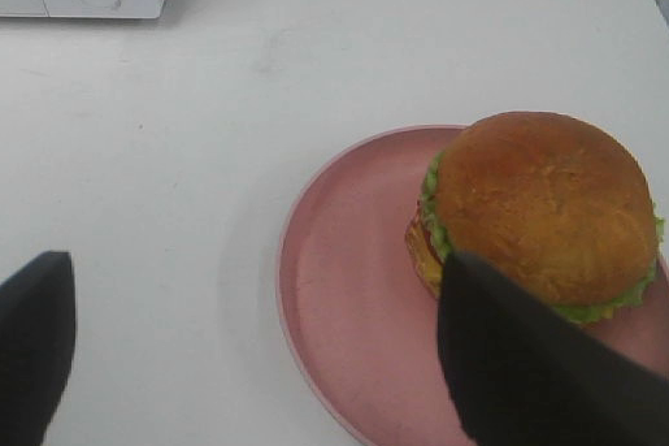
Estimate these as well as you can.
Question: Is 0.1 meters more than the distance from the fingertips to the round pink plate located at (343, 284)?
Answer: nope

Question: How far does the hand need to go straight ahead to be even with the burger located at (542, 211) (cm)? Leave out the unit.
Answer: 16.4

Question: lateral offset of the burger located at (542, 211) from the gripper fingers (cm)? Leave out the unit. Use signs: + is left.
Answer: -13.5

